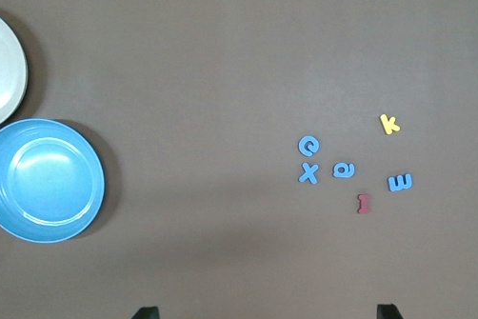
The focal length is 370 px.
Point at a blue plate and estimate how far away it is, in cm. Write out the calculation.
Pixel: (43, 181)
Edges: (46, 119), (46, 242)
Size in the image = 242 - 119 = 123 px
Real size ≈ 19.6 cm
Distance from the camera = focal length * real size / size in the image = 370 * 19.6 / 123 = 59.0 cm
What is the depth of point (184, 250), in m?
0.61
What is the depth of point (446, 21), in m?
0.58
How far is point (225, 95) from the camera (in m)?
0.59
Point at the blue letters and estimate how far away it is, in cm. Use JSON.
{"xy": [338, 167], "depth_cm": 59.8}
